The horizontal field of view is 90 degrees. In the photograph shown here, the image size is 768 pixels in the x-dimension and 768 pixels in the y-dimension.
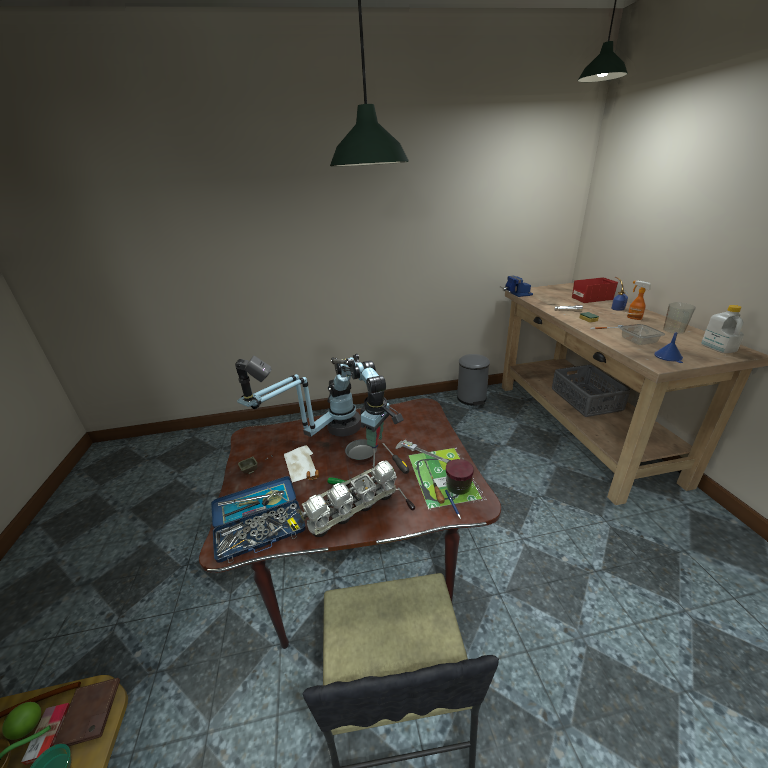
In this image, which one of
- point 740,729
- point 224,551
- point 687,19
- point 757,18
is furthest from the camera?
point 687,19

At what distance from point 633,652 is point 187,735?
1.735 metres

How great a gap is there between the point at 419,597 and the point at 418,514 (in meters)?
0.297

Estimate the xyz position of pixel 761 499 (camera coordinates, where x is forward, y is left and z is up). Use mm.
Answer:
(1945, -1936, -592)

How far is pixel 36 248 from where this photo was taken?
7.671 feet

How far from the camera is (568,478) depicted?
2.389 m

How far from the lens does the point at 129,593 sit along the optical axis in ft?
6.120

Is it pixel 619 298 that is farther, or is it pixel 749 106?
pixel 619 298

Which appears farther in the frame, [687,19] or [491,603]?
[687,19]

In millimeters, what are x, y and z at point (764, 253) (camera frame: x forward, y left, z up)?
(1784, -1791, 614)

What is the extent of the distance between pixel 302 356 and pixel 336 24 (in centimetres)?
203.3

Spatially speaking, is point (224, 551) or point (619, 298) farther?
point (619, 298)

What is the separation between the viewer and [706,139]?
1966 millimetres

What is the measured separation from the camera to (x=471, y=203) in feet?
8.869

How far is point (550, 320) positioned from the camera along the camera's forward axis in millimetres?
2474

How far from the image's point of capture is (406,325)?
3.048 meters

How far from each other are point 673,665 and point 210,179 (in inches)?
131.68

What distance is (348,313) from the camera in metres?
2.910

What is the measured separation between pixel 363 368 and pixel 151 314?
2190 mm

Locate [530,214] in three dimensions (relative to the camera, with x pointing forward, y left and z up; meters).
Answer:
(2.820, -1.090, 1.261)

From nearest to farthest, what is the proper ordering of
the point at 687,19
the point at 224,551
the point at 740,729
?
the point at 224,551, the point at 740,729, the point at 687,19

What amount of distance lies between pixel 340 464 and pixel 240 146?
2040 millimetres

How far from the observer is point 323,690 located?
812 mm
